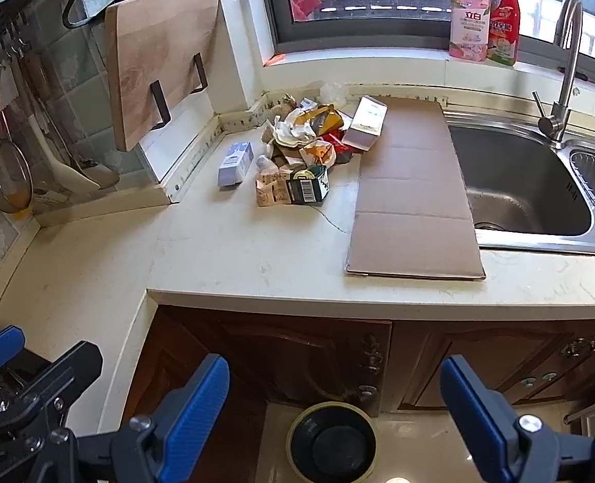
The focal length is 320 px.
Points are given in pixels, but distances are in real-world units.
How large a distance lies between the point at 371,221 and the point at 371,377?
12.15 inches

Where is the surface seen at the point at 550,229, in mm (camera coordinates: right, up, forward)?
(550, 41, 527)

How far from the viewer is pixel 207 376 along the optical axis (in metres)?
0.099

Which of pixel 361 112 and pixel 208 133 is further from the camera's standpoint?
pixel 208 133

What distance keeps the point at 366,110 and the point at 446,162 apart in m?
0.173

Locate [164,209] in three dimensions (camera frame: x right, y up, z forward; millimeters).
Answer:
(-247, 63, 545)

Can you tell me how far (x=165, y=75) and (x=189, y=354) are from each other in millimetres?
501

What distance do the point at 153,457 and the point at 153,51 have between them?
49.3 centimetres

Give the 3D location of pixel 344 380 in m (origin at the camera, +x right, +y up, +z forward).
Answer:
(0.091, -0.279, 0.586)

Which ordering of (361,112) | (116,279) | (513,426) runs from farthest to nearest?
(361,112), (116,279), (513,426)

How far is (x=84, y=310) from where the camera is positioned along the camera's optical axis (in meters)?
0.422

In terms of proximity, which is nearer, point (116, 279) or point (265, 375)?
point (116, 279)

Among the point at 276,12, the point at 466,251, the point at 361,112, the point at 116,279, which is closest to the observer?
the point at 466,251

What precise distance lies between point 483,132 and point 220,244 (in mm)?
599

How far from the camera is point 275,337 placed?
18.63 inches

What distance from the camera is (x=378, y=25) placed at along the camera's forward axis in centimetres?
67.9

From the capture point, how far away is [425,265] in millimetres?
345

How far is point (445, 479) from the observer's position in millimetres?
681

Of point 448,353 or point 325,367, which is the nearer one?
point 448,353

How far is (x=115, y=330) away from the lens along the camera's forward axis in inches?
15.09

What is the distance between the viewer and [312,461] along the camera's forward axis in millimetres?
803

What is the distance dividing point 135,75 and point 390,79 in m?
0.557

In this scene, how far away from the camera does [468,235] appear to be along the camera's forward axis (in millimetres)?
362
